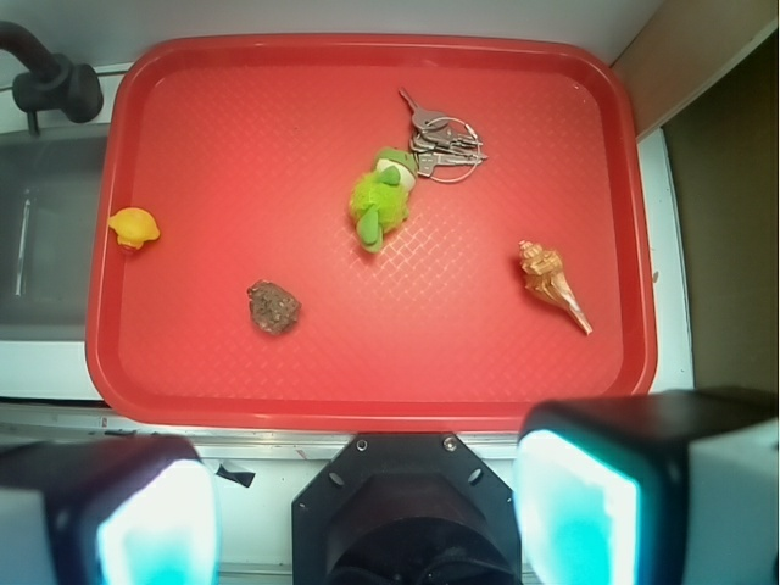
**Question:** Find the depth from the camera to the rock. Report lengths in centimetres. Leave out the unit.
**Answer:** 27.5

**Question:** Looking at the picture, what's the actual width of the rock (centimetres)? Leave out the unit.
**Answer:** 3.8

